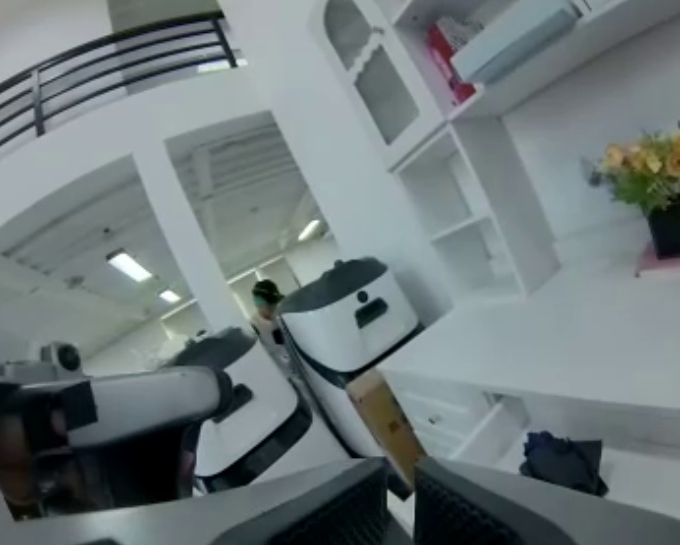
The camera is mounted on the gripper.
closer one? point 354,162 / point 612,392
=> point 612,392
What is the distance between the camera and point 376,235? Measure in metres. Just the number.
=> 1.61
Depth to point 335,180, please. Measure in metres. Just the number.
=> 1.75
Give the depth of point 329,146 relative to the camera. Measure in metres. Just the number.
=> 1.64
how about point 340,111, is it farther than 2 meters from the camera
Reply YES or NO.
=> NO.
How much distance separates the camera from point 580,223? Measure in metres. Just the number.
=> 0.67
